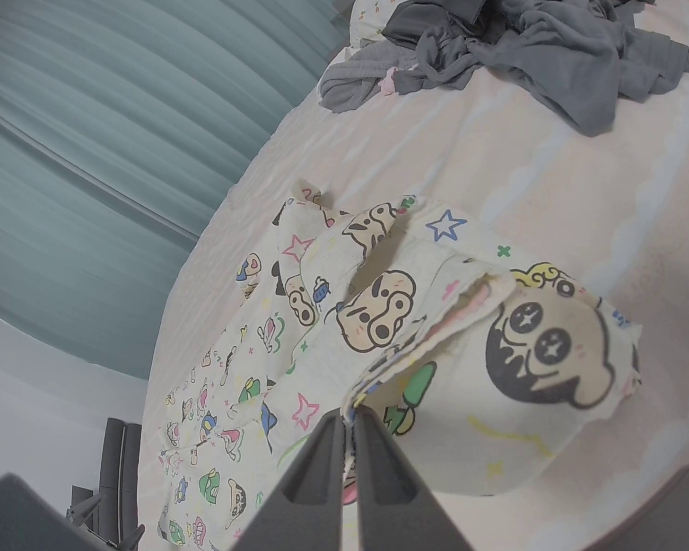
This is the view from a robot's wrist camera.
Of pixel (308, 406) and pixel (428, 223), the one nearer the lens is pixel (308, 406).
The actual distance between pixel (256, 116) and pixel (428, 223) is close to 141.4 cm.
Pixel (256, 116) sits 116.4 cm from the camera.
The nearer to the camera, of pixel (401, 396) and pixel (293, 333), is pixel (401, 396).
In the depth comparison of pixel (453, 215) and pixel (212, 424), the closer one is pixel (453, 215).
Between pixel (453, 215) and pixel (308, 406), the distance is 14.8 cm.
